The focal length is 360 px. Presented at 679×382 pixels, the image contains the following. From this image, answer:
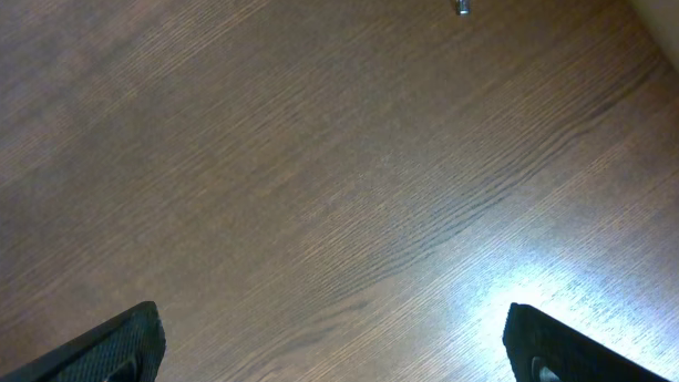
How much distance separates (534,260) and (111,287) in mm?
383

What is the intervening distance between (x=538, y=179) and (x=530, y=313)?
28.7 centimetres

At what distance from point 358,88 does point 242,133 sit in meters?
0.113

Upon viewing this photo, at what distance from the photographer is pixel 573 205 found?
1.097 ft

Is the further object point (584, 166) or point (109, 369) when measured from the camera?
point (584, 166)

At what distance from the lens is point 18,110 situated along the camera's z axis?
0.313m

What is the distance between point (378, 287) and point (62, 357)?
28.1cm

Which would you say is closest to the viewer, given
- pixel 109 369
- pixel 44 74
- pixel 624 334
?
pixel 109 369

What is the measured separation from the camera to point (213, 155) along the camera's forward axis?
0.320m

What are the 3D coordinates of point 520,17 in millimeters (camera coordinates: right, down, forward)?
(169, -163, 335)

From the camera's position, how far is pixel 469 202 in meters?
0.330

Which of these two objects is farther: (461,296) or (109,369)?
(461,296)

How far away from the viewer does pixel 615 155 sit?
13.26 inches

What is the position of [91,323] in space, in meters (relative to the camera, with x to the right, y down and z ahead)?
(-0.219, 0.117, 0.313)

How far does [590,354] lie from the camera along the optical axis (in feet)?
0.219

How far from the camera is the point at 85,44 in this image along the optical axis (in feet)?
1.037

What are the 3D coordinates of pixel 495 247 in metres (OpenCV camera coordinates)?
(0.143, 0.052, 0.330)

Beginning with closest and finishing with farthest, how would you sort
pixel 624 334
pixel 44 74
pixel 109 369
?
1. pixel 109 369
2. pixel 44 74
3. pixel 624 334

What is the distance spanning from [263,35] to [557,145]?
0.952ft

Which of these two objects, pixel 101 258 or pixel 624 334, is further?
pixel 624 334

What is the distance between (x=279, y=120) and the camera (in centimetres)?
32.3

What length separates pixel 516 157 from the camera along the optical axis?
1.091ft
